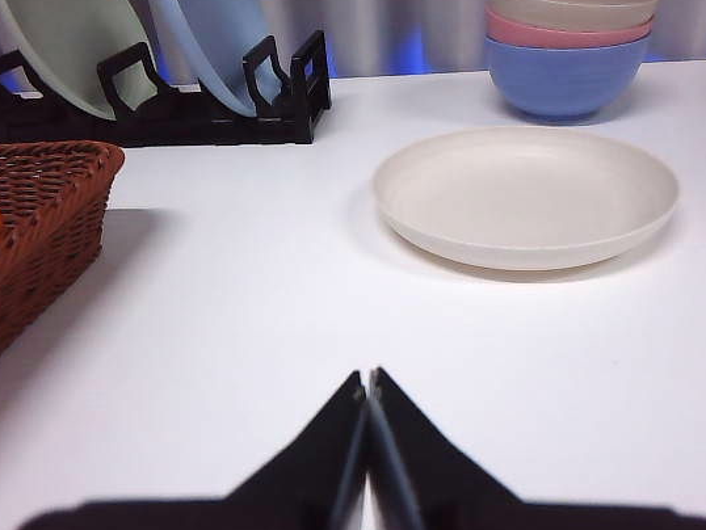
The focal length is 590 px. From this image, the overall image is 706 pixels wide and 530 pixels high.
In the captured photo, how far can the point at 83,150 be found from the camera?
41.0 cm

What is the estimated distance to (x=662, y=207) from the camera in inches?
14.29

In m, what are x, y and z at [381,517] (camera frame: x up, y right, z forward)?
(-0.046, 0.005, 0.107)

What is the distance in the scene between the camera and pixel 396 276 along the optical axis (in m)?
0.365

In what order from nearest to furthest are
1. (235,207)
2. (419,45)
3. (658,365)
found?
(658,365), (235,207), (419,45)

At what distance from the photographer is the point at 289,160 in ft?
1.789

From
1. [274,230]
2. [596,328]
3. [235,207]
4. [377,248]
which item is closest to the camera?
[596,328]

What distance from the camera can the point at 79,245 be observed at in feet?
1.226

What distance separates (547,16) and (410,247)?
0.248m

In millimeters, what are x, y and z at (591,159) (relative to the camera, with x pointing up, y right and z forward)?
(80, 181, 448)

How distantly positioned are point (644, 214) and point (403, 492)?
347mm

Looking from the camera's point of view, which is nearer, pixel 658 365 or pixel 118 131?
pixel 658 365

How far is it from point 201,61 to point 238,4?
0.524 feet

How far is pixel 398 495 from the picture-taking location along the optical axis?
8.7 cm

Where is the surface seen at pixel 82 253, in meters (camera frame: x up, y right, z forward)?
(0.007, -0.172, 0.382)

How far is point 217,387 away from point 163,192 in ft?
0.855

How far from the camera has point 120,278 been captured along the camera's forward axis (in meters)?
0.388

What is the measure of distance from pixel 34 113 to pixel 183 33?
0.247 metres

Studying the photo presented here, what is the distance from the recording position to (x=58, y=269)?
357 millimetres

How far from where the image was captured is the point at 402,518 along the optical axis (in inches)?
3.39

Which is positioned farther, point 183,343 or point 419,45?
point 419,45

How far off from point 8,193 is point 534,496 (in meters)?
0.395
